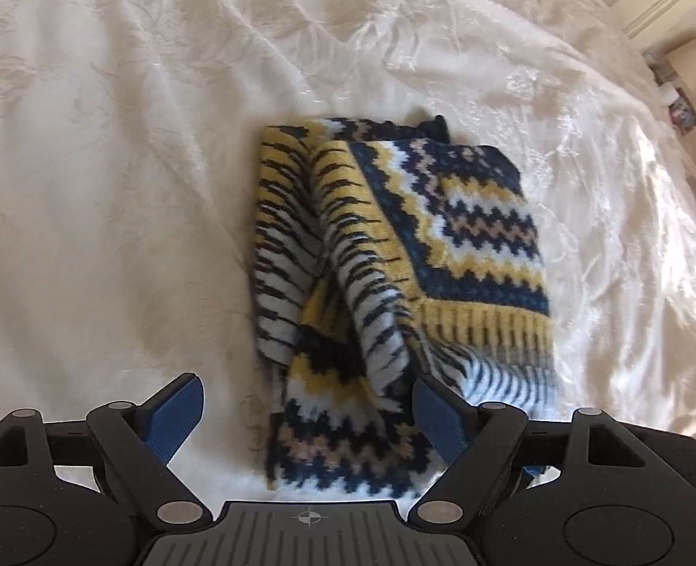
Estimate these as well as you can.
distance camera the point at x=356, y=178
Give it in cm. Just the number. 25.8
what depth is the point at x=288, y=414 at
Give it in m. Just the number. 0.214
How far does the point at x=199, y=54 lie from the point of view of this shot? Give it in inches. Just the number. 10.5
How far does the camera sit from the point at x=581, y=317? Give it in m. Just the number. 0.407
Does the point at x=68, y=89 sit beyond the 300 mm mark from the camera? Nope
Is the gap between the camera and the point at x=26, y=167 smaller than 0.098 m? Nope
